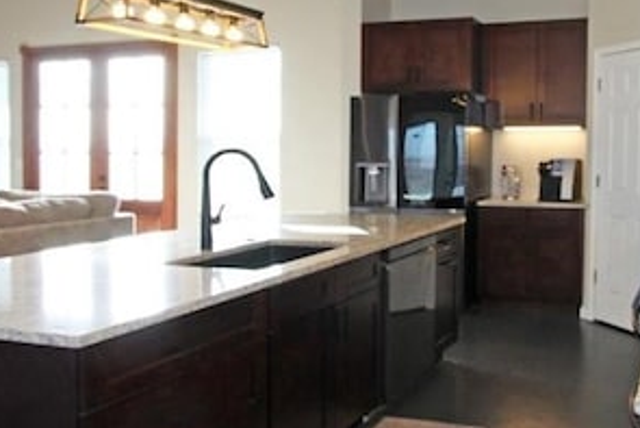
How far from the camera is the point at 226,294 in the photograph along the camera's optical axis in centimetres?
248

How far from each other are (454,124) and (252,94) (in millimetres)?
2021

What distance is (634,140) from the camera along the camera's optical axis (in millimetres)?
5393

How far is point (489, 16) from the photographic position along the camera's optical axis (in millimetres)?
6895

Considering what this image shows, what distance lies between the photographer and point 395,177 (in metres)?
6.40

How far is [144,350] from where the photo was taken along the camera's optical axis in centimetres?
224

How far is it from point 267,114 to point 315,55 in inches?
28.9

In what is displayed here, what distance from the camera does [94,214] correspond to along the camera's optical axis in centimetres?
547

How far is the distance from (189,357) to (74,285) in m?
0.45

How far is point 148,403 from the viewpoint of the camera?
7.42 feet

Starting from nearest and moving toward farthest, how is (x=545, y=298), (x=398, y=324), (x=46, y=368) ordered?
(x=46, y=368) < (x=398, y=324) < (x=545, y=298)

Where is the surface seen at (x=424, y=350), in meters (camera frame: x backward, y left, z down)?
(-4.43, -0.58, 0.75)

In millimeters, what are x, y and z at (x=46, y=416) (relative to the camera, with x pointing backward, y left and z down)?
(-2059, 696, 510)

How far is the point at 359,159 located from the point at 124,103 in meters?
2.68

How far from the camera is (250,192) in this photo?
23.9 feet

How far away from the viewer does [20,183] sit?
8336 millimetres

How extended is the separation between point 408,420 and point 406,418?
0.11 ft

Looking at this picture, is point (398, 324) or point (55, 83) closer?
point (398, 324)

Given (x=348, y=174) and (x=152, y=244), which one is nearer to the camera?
(x=152, y=244)

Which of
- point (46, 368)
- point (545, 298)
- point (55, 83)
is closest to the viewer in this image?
point (46, 368)

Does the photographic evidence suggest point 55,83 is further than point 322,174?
Yes

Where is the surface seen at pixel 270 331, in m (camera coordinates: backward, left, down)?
(-2.86, 0.18, 0.41)

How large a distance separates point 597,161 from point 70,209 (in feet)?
12.4
